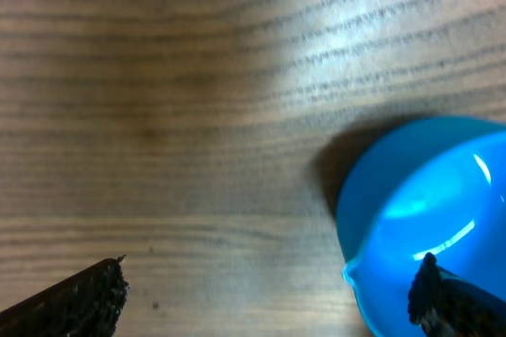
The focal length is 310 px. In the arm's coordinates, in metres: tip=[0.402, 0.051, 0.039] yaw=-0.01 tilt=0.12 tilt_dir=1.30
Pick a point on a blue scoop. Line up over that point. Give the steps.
Blue scoop: at (456, 191)
Where the gripper would land: (268, 209)
Gap right in the picture ≈ 0.084 m
Gap up in the picture ≈ 0.010 m
Picture right, in the arm's axes = (cos(yaw), sin(yaw)) = (cos(-0.01), sin(-0.01)) = (1.000, -0.010)
Picture up, in the arm's axes = (-sin(yaw), cos(yaw)) = (0.010, 1.000)
Move = gap right · picture right + gap up · picture up = 0.084 · (1.000, -0.010) + 0.010 · (0.010, 1.000) = (0.084, 0.009) m
Target = tip + move = (0.402, 0.051) + (0.084, 0.009) = (0.486, 0.060) m
Distance to move = √(0.084² + 0.009²) = 0.084 m
Lined up to begin with (within 0.02 m)? 0.084 ≥ 0.02, so no
